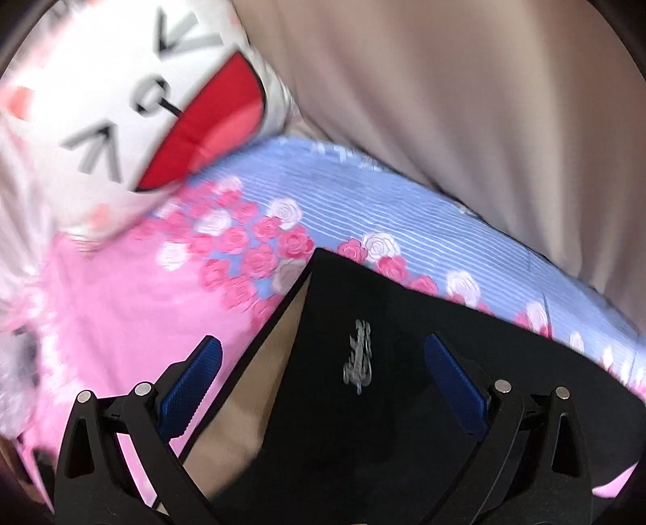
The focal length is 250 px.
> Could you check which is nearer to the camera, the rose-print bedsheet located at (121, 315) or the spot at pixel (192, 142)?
rose-print bedsheet located at (121, 315)
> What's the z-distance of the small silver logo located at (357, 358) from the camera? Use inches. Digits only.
6.1
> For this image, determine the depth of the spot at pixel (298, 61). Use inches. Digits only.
7.6
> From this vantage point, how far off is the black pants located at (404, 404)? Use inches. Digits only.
5.4
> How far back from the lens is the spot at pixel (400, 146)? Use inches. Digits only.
9.0
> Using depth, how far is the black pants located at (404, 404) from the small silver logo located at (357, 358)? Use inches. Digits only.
1.8
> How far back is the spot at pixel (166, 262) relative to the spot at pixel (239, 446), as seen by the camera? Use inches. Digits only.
2.8
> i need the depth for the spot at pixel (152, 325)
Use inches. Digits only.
6.3
